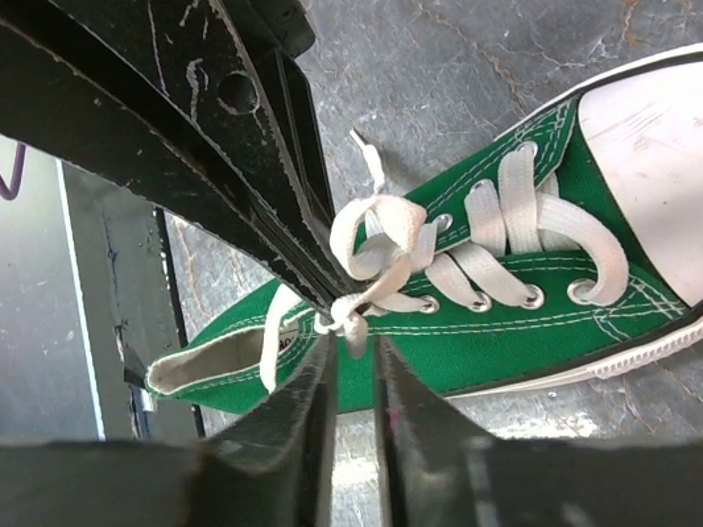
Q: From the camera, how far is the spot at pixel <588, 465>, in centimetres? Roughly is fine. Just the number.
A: 3
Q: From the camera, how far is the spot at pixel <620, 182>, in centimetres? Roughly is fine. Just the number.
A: 15
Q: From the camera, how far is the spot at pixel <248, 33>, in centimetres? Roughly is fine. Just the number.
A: 13
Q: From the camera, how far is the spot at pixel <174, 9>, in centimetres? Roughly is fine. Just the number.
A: 9
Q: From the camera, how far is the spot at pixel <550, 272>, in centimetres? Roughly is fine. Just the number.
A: 16
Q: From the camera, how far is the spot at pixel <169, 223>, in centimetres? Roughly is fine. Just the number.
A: 36
